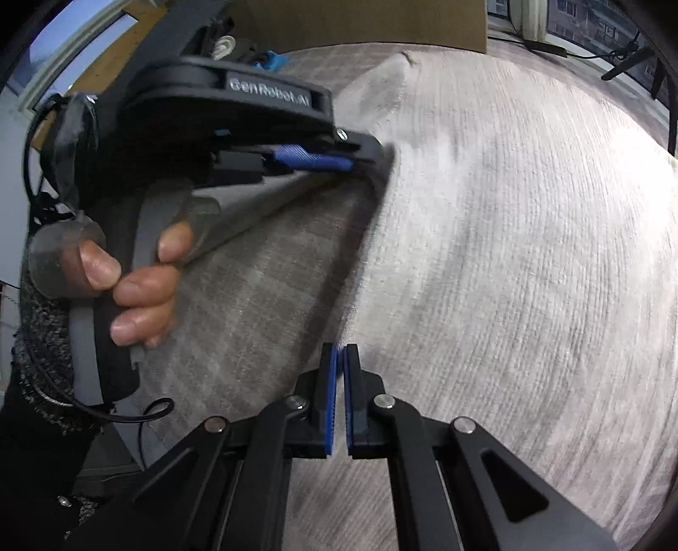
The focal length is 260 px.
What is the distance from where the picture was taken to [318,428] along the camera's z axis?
0.067 meters

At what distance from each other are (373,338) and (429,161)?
11.5cm

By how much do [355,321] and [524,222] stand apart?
11.4cm

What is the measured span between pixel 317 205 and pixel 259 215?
0.050 metres

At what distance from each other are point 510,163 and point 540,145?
0.129 ft

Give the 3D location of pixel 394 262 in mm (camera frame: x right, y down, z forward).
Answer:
(28, -11, 133)

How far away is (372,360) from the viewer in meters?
0.128

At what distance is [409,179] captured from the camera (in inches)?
5.57

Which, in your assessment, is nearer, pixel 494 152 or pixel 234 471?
pixel 234 471

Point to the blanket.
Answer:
[263, 297]

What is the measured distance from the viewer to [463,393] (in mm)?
108

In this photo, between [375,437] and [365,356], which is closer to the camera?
[375,437]

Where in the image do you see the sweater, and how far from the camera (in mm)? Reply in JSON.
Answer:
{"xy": [509, 254], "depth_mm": 120}

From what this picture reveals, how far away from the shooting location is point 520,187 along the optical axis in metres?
0.126

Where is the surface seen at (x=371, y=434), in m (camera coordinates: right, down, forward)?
(0.009, 0.043, 0.066)

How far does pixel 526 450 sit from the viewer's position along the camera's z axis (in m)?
0.089

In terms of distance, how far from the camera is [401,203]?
13.7cm

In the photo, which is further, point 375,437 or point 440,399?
point 440,399

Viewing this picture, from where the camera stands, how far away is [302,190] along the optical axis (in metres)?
0.192
